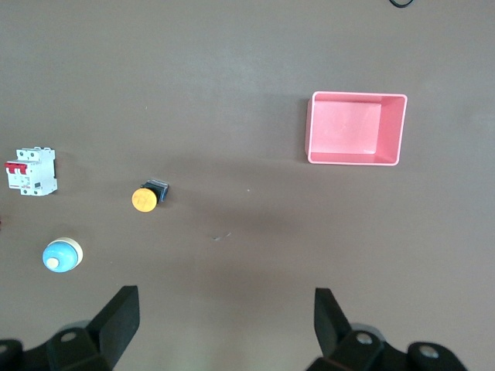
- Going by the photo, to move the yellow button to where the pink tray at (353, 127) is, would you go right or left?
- right
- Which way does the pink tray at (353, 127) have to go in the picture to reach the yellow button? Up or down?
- down
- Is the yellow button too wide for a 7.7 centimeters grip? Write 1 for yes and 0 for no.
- 0
